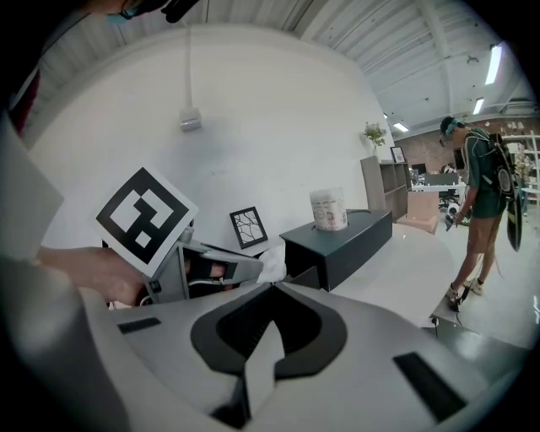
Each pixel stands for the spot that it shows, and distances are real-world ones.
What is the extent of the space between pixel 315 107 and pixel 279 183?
22.70 inches

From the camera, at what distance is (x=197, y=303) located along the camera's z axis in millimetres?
62

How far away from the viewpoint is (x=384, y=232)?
22.1 cm

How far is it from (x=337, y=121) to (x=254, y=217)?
0.841m

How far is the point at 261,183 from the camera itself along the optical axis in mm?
543

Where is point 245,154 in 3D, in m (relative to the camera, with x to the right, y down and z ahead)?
(-0.112, -0.268, 0.510)

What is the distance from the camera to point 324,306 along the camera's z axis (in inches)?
2.37

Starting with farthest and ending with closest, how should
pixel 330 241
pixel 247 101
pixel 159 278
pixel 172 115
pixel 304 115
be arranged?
pixel 304 115 > pixel 247 101 > pixel 172 115 > pixel 330 241 > pixel 159 278

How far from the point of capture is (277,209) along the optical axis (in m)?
0.574

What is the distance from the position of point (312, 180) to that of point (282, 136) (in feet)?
0.882

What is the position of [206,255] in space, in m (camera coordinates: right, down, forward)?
(-0.059, 0.034, 0.105)

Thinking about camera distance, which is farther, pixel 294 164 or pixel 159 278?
pixel 294 164

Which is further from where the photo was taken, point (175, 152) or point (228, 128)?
point (228, 128)

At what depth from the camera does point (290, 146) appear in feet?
1.898

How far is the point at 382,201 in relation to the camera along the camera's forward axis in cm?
71.1

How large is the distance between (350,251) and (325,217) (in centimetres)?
8.0

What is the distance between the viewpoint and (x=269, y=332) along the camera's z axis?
0.408 ft

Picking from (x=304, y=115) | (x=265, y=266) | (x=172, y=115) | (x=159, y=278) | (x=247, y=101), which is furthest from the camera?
(x=304, y=115)

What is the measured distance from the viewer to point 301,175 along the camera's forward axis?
0.608 metres

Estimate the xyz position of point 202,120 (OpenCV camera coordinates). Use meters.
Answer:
(-0.296, -0.420, 0.434)

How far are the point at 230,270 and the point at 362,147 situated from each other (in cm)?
115.7

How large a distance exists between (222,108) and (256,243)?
0.621 meters
